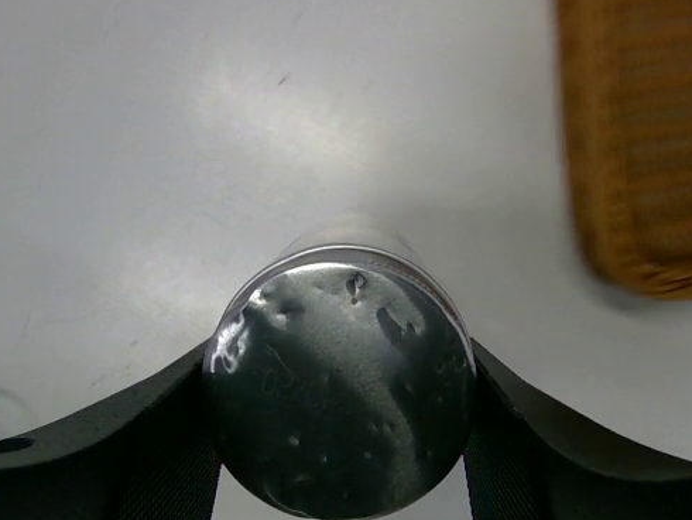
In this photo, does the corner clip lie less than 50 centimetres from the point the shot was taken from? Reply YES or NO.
corner clip not found

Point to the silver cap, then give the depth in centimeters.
x=342, y=389, 10.9 centimetres

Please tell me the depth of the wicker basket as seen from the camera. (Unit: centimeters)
31.7

